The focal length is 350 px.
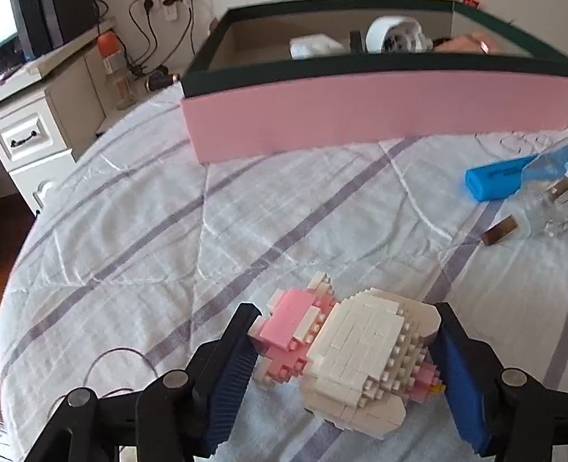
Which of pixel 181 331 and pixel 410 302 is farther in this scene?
pixel 181 331

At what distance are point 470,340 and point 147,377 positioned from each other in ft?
0.373

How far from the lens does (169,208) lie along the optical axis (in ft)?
0.619

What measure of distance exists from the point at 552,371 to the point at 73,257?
0.763ft

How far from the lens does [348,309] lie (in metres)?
0.096

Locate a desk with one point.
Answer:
(9, 85)

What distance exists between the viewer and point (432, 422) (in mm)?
94

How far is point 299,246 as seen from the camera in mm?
157

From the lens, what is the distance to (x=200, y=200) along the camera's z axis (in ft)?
0.626

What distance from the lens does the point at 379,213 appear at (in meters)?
0.164

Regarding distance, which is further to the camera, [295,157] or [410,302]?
[295,157]

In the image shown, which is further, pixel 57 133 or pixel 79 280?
pixel 57 133

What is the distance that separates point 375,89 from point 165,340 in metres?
0.171

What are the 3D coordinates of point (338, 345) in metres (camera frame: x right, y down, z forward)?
(0.014, 0.030, 0.088)

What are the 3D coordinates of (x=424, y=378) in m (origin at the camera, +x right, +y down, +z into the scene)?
(0.039, 0.043, 0.089)

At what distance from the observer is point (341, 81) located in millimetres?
183

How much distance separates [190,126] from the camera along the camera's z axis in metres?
0.200

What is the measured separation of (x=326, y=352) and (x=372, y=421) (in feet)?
0.075
